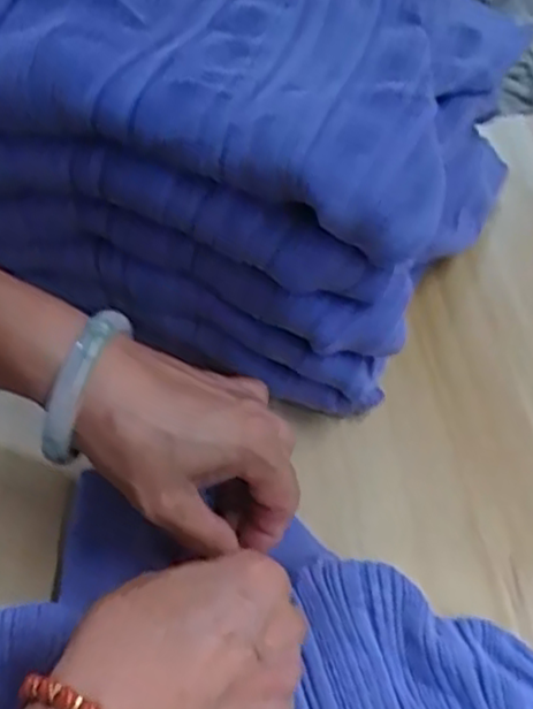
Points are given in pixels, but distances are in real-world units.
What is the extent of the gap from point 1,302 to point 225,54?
0.161 metres

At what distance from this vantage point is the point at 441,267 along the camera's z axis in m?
0.537

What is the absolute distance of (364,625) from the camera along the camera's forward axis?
14.28 inches

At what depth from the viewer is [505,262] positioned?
551mm

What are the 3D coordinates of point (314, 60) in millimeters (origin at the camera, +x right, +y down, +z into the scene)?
(22, -133, 388)

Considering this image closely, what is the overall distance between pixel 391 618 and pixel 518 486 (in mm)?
120

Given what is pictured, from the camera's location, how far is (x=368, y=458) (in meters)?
0.450

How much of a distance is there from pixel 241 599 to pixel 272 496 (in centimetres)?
7.2

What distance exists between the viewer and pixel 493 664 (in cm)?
35.5

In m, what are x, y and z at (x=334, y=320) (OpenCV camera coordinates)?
(0.033, -0.016, 0.408)

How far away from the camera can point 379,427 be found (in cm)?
45.9

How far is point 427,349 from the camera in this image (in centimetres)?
50.6

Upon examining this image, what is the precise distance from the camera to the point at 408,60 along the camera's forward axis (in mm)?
383

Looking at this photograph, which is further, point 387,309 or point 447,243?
point 447,243

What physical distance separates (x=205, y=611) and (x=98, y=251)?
0.211 m

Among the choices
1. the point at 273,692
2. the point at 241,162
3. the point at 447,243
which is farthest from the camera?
the point at 447,243

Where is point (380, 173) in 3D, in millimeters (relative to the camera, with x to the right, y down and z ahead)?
(48, -75, 355)

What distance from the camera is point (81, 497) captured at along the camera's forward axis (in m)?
0.418

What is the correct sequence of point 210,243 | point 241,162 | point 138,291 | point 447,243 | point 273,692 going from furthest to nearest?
point 447,243, point 138,291, point 210,243, point 241,162, point 273,692

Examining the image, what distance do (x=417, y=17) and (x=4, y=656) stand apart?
35.9 cm

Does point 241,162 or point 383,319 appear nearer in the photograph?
point 241,162

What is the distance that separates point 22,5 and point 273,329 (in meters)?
0.195

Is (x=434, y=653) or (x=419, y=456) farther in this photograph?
(x=419, y=456)
